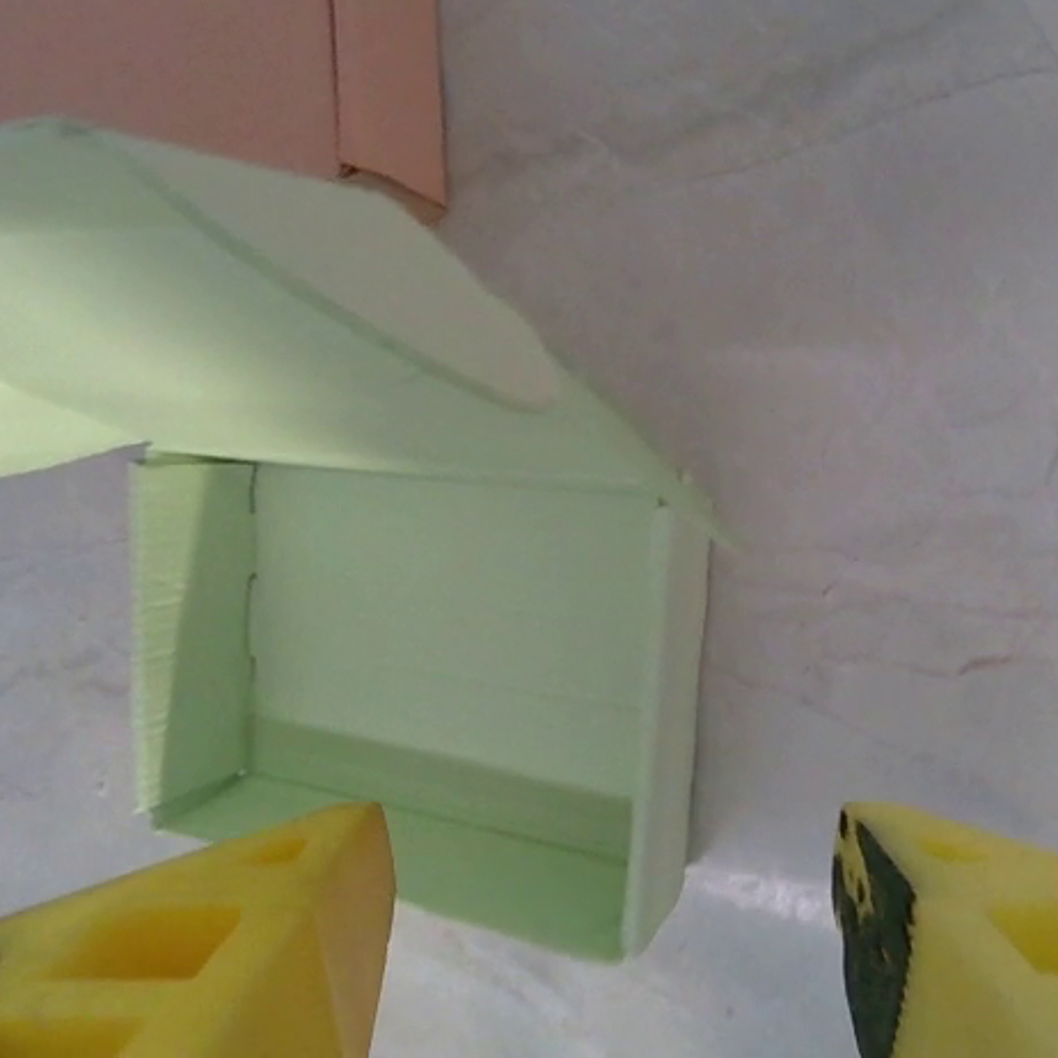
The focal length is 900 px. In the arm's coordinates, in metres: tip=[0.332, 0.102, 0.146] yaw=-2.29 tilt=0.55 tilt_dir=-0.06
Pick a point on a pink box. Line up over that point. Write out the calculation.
Pink box: at (289, 62)
Going straight down, the gripper lands at: (802, 636)
Offset right in the image ~ -0.112 m
Offset up in the image ~ 0.139 m
Image right, in the arm's axes = (cos(yaw), sin(yaw)) = (cos(-2.29), sin(-2.29)) = (-0.659, -0.752)
Image up, in the arm's axes = (-sin(yaw), cos(yaw)) = (0.752, -0.659)
Move = offset right * image right + offset up * image up = -0.112 * (-0.659, -0.752) + 0.139 * (0.752, -0.659) = (0.178, -0.007) m
New position = tip + move = (0.332, 0.102) + (0.178, -0.007) = (0.510, 0.095) m
Length of the move = sqrt(0.178**2 + (-0.007)**2) = 0.178 m
Lined up before the move (within 0.02 m)? 0.178 >= 0.02, so no
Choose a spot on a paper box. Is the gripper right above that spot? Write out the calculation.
Paper box: at (420, 571)
Going straight down, the gripper lands at: (802, 636)
Offset right in the image ~ -0.108 m
Offset up in the image ~ 0.013 m
Image right, in the arm's axes = (cos(yaw), sin(yaw)) = (cos(-2.29), sin(-2.29)) = (-0.659, -0.752)
Image up, in the arm's axes = (-sin(yaw), cos(yaw)) = (0.752, -0.659)
Move = offset right * image right + offset up * image up = -0.108 * (-0.659, -0.752) + 0.013 * (0.752, -0.659) = (0.081, 0.073) m
New position = tip + move = (0.332, 0.102) + (0.081, 0.073) = (0.413, 0.175) m
Length of the move = sqrt(0.081**2 + 0.073**2) = 0.109 m
Lined up (within 0.02 m)? 0.109 >= 0.02, so no
